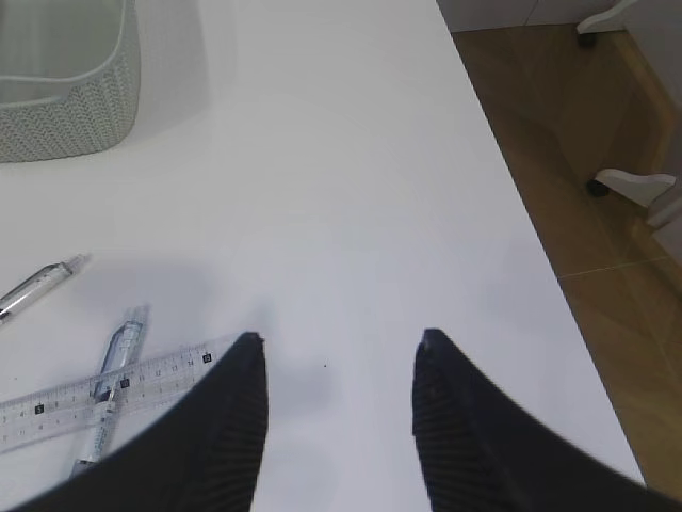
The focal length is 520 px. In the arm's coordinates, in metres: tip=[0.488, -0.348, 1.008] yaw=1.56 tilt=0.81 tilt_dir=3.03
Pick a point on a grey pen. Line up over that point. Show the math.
Grey pen: at (126, 340)
Where the gripper would land: (292, 409)
Offset right in the picture ≈ -0.106 m
Offset up in the picture ≈ 0.042 m
Picture right, in the arm's axes = (cos(yaw), sin(yaw)) = (cos(1.56), sin(1.56)) = (0.011, 1.000)
Picture up, in the arm's axes = (-sin(yaw), cos(yaw)) = (-1.000, 0.011)
Move = offset right × picture right + offset up × picture up = -0.106 × (0.011, 1.000) + 0.042 × (-1.000, 0.011) = (-0.043, -0.106) m
Goal = tip + move = (0.488, -0.348) + (-0.043, -0.106) = (0.445, -0.454) m
Distance to move = √((-0.043)² + (-0.106)²) = 0.114 m
Already lined up (within 0.02 m)? 0.114 ≥ 0.02, so no
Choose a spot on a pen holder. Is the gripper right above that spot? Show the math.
Pen holder: at (69, 52)
Where the gripper would land: (292, 409)
Offset right in the picture ≈ -0.190 m
Offset up in the picture ≈ 0.285 m
Picture right, in the arm's axes = (cos(yaw), sin(yaw)) = (cos(1.56), sin(1.56)) = (0.011, 1.000)
Picture up, in the arm's axes = (-sin(yaw), cos(yaw)) = (-1.000, 0.011)
Move = offset right × picture right + offset up × picture up = -0.190 × (0.011, 1.000) + 0.285 × (-1.000, 0.011) = (-0.287, -0.187) m
Goal = tip + move = (0.488, -0.348) + (-0.287, -0.187) = (0.201, -0.535) m
Distance to move = √((-0.287)² + (-0.187)²) = 0.343 m
Lined up (within 0.02 m)? 0.343 ≥ 0.02, so no
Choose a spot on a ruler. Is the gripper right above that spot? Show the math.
Ruler: at (58, 411)
Where the gripper would land: (292, 409)
Offset right in the picture ≈ -0.139 m
Offset up in the picture ≈ -0.001 m
Picture right, in the arm's axes = (cos(yaw), sin(yaw)) = (cos(1.56), sin(1.56)) = (0.011, 1.000)
Picture up, in the arm's axes = (-sin(yaw), cos(yaw)) = (-1.000, 0.011)
Move = offset right × picture right + offset up × picture up = -0.139 × (0.011, 1.000) + (-0.001) × (-1.000, 0.011) = (-0.001, -0.139) m
Goal = tip + move = (0.488, -0.348) + (-0.001, -0.139) = (0.487, -0.487) m
Distance to move = √((-0.001)² + (-0.139)²) = 0.139 m
Lined up (within 0.02 m)? 0.139 ≥ 0.02, so no
